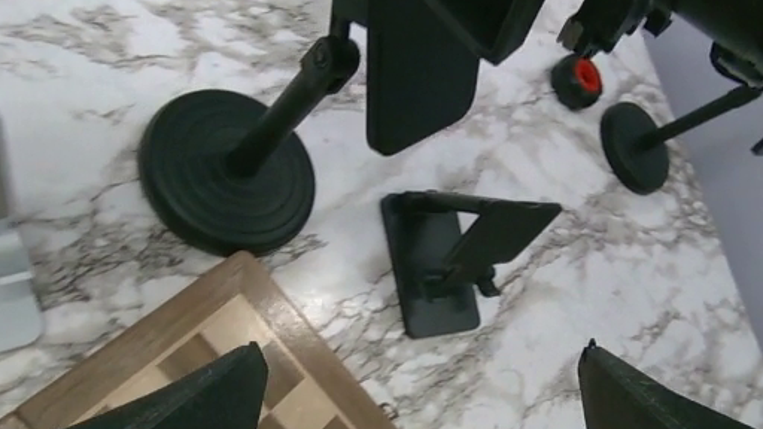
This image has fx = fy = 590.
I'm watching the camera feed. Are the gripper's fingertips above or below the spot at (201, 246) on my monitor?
Below.
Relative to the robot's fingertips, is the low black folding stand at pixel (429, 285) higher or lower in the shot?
Higher.
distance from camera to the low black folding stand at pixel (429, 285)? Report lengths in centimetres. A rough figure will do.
42 cm.
